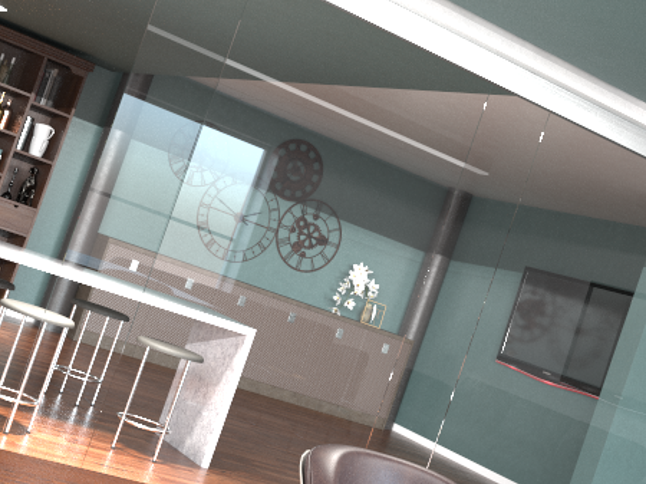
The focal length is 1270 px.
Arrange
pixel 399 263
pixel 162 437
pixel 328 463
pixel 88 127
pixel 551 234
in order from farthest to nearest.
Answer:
1. pixel 88 127
2. pixel 551 234
3. pixel 399 263
4. pixel 162 437
5. pixel 328 463

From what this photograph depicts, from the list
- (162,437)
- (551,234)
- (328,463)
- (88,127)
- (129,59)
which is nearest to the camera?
(328,463)

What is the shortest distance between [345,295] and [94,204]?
0.94 meters

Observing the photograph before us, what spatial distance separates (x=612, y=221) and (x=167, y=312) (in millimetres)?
1826

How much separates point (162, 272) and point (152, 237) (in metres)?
0.11

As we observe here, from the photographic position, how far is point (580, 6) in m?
3.76

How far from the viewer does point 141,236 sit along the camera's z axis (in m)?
3.96

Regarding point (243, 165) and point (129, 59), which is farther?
point (129, 59)

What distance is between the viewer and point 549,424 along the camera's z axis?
4844 millimetres

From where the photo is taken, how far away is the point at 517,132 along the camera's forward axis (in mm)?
4586

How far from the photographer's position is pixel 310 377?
14.2 feet

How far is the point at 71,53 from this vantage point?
30.1ft

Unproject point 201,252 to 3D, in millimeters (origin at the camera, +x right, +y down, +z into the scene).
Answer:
(-386, 32, 4060)

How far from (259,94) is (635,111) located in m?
1.51

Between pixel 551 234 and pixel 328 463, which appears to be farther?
pixel 551 234

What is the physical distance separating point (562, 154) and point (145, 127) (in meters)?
1.63

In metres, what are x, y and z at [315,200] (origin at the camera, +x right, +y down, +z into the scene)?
(-0.03, -0.14, 4.23)

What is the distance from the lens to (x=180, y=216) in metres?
4.01

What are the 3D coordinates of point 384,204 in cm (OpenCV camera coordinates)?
(21, -13, 436)

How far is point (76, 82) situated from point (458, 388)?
5.56 m

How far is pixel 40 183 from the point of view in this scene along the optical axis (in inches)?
368

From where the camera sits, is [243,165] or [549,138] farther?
[549,138]

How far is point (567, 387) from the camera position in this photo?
16.0 feet
